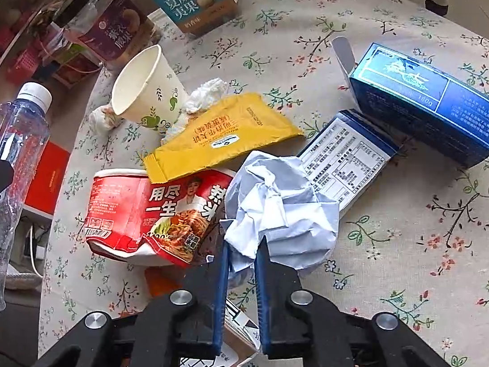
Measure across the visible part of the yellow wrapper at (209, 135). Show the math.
Actual span ≈ 12.2 cm
Edges: (144, 159), (277, 111)
Span in the image = √((277 - 144)² + (159 - 111)²) = 141 px
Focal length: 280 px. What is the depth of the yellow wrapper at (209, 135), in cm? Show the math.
Depth = focal length × actual span / span in the image = 280 × 12.2 / 141 = 24.2 cm
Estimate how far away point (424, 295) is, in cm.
14.5
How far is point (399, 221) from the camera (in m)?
0.17
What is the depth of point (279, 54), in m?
0.28
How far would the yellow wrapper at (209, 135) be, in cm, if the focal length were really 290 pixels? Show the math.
Depth = focal length × actual span / span in the image = 290 × 12.2 / 141 = 25.1 cm
